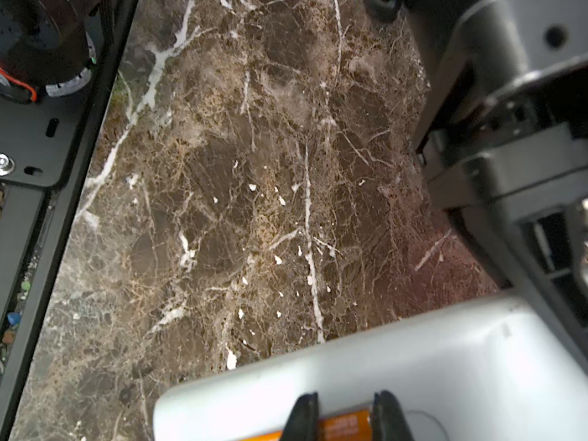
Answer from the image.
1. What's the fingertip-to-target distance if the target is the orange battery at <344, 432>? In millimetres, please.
Approx. 7 millimetres
